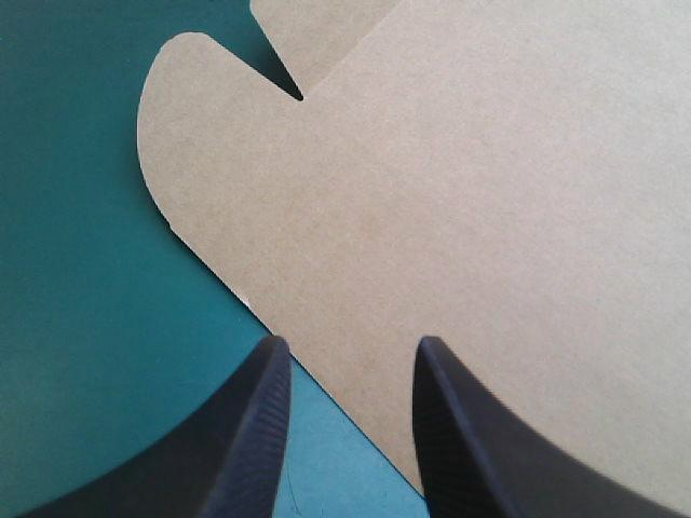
sensor-to-surface at [285, 91] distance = 13.4 inches.
sensor-to-surface at [397, 90] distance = 11.8 inches.
sensor-to-surface at [680, 45] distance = 10.7 inches.
sensor-to-surface at [377, 322] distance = 10.0 inches.
sensor-to-surface at [346, 49] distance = 12.5 inches.
sensor-to-surface at [549, 41] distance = 11.3 inches.
